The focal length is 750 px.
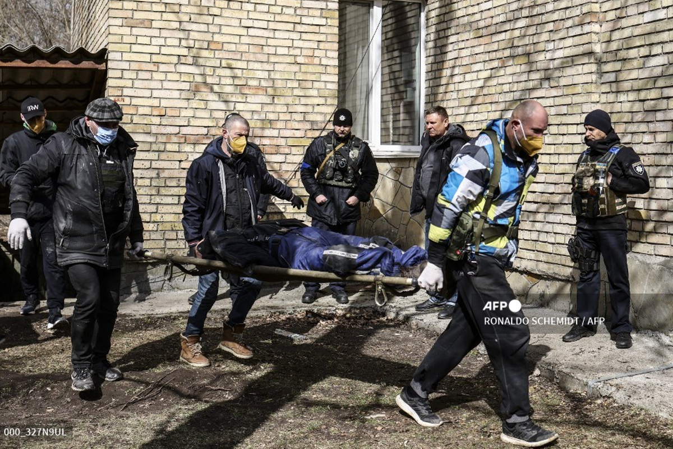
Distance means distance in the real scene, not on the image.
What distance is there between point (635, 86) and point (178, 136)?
16.3 ft

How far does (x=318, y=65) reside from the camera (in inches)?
370

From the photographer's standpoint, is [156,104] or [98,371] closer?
[98,371]

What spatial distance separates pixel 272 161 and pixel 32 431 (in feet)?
17.2

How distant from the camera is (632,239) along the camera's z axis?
680 centimetres

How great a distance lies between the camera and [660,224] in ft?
21.3

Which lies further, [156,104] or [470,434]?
[156,104]

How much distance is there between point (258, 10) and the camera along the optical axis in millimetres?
9094

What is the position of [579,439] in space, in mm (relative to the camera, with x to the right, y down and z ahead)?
(1431, 1269, 4438)

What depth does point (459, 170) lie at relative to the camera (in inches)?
168

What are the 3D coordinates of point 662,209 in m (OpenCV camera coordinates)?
(2.81, -0.13, 6.48)

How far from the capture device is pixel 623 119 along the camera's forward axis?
685 cm

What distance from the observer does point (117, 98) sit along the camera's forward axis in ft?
28.0

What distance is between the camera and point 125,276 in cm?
876

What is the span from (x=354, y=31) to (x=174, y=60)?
273 centimetres

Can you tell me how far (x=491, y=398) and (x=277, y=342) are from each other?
2283mm

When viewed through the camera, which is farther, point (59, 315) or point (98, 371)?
point (59, 315)

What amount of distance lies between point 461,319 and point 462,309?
0.06 metres

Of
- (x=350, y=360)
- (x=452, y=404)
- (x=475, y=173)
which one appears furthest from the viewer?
(x=350, y=360)

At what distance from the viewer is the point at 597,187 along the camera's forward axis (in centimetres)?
612

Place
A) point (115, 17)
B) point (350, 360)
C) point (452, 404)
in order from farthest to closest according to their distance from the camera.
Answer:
point (115, 17), point (350, 360), point (452, 404)

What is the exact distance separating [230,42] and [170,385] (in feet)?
16.0

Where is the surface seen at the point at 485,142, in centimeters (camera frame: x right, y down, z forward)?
(86, -47, 432)
